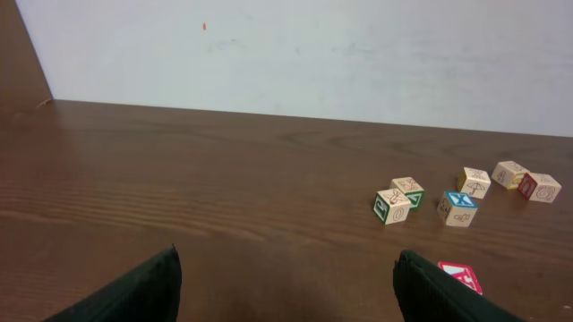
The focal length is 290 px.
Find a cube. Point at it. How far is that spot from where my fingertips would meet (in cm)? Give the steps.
Where the fingertips would meet: at (285, 264), depth ≈ 9.5 cm
Cube: at (540, 188), depth ≈ 39.4 cm
Ahead = object depth - fingertip depth = 39.4 - 9.5 = 29.9 cm
Right of the fingertips ≈ 34.5 cm
Down from the fingertips ≈ 0.3 cm
Straight-line distance = √(ahead² + right² + down²) = √(29.9² + 34.5² + 0.3²) = 45.7 cm
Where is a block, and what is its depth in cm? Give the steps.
Pixel: (406, 184)
Opposite edges: (397, 178), (421, 203)
Size in the image = √((421 - 397)² + (203 - 178)²) = 35 px
Physical size ≈ 4.2 cm
Distance from the camera = focal length · physical size / size in the image = 290 · 4.2 / 35 = 34.8 cm
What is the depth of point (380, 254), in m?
0.31
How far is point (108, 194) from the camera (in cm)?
36.7
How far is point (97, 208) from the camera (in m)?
0.34
